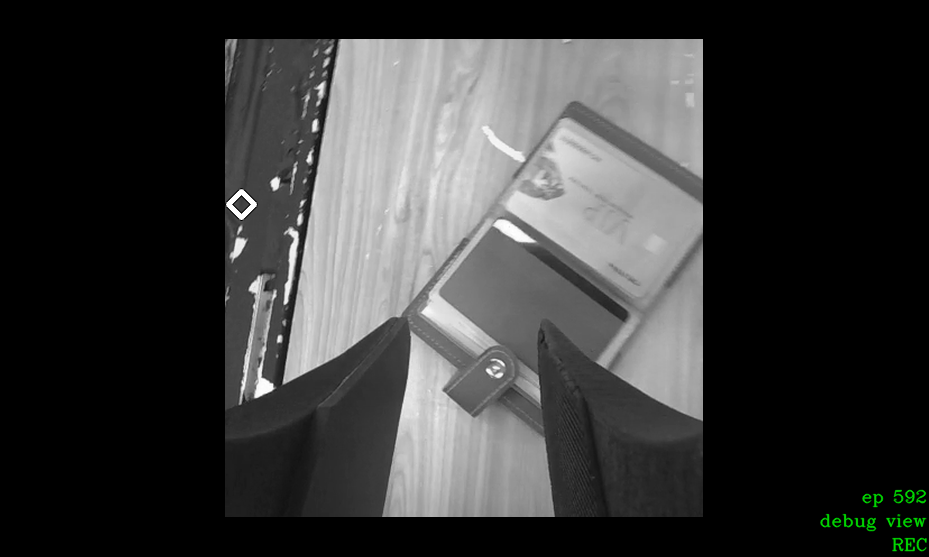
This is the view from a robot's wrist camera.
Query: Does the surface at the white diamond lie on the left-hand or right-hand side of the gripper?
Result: With respect to the fingers, the surface at the white diamond is located on the left.
